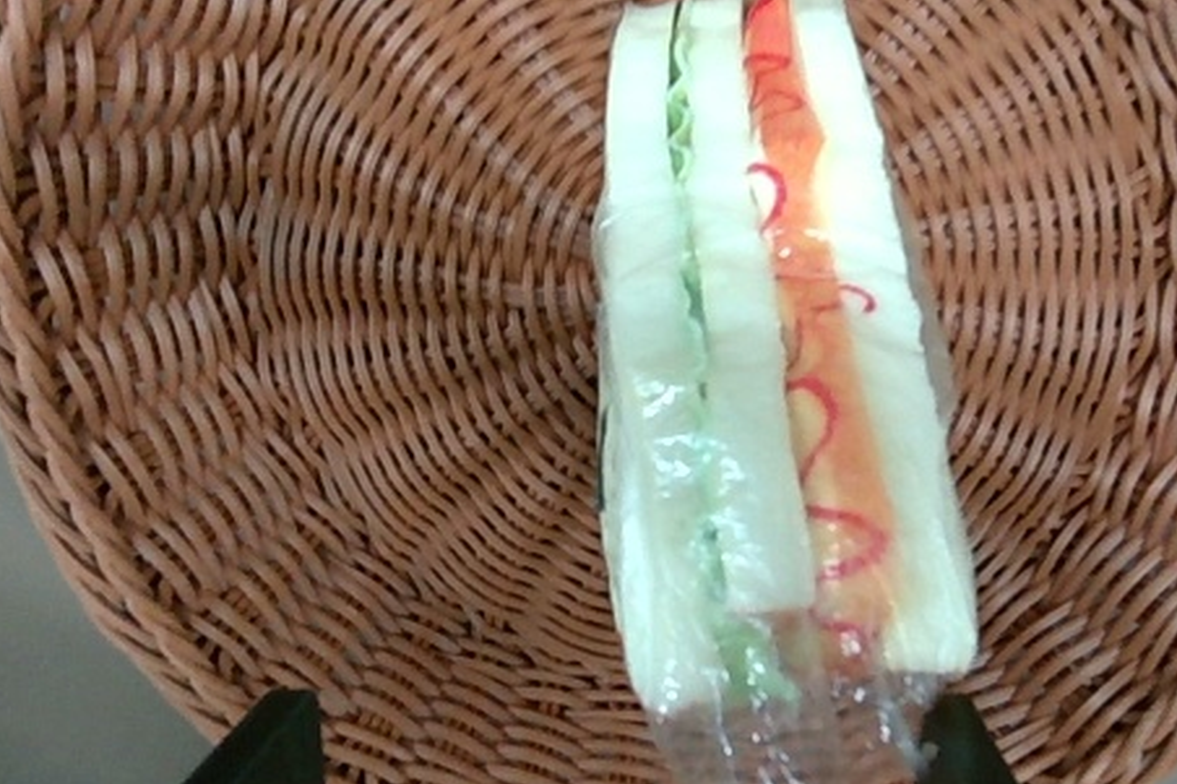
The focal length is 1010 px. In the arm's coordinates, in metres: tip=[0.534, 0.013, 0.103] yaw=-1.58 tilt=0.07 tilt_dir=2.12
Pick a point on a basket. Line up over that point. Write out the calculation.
Basket: pixel (253, 269)
Spot straight below the gripper: (674, 522)
Offset right in the picture: about -0.103 m
Offset up in the picture: about 0.063 m
Picture right, in the arm's axes = (cos(yaw), sin(yaw)) = (cos(-1.58), sin(-1.58)) = (-0.009, -1.000)
Picture up, in the arm's axes = (-sin(yaw), cos(yaw)) = (1.000, -0.009)
Move = offset right * picture right + offset up * picture up = -0.103 * (-0.009, -1.000) + 0.063 * (1.000, -0.009) = (0.064, 0.102) m
Target = tip + move = (0.534, 0.013) + (0.064, 0.102) = (0.598, 0.115) m
Length of the move = sqrt(0.064^2 + 0.102^2) = 0.120 m
Lined up before moving (within 0.02 m)? 0.120 >= 0.02, so no
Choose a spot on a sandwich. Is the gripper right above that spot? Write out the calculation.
Sandwich: pixel (772, 425)
Spot straight below the gripper: (674, 522)
Offset right in the picture: about 0.024 m
Offset up in the picture: about 0.047 m
Picture right, in the arm's axes = (cos(yaw), sin(yaw)) = (cos(-1.58), sin(-1.58)) = (-0.009, -1.000)
Picture up, in the arm's axes = (-sin(yaw), cos(yaw)) = (1.000, -0.009)
Move = offset right * picture right + offset up * picture up = 0.024 * (-0.009, -1.000) + 0.047 * (1.000, -0.009) = (0.047, -0.024) m
Target = tip + move = (0.534, 0.013) + (0.047, -0.024) = (0.581, -0.011) m
Length of the move = sqrt(0.047^2 + (-0.024)^2) = 0.053 m
Lined up (within 0.02 m)? 0.053 >= 0.02, so no
